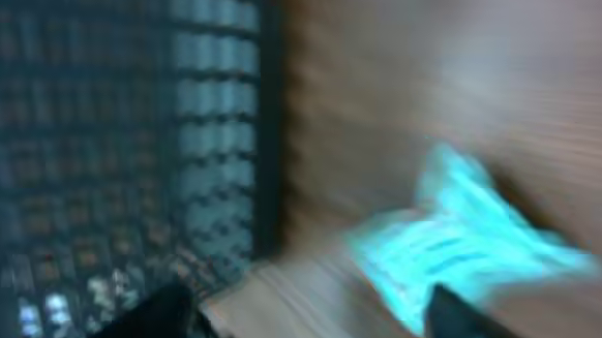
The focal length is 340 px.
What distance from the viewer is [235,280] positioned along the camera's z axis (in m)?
0.383

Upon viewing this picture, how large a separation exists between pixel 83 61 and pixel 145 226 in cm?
13.3

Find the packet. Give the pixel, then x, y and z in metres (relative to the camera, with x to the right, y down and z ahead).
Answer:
(465, 249), at (0.095, 0.046, 0.190)

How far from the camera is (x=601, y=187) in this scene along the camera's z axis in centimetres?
16.5

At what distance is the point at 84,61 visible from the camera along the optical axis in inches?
8.90

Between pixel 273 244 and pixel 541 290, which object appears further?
pixel 273 244

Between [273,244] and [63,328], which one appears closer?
[63,328]

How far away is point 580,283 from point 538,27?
0.461ft

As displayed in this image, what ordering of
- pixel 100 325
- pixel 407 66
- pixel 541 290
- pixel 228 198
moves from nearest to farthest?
pixel 541 290 < pixel 407 66 < pixel 100 325 < pixel 228 198

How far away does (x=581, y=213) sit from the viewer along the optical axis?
173 millimetres

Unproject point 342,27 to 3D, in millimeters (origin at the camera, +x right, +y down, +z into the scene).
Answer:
(34, -113, 268)

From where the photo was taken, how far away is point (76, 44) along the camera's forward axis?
22.1 cm

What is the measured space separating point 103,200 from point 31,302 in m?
0.082

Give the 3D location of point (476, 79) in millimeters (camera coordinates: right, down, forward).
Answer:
(106, -54, 201)

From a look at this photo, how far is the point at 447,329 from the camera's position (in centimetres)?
7.9

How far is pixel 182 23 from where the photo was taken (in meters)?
0.271

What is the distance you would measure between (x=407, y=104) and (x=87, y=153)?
0.229m

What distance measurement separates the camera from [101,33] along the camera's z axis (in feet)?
0.758
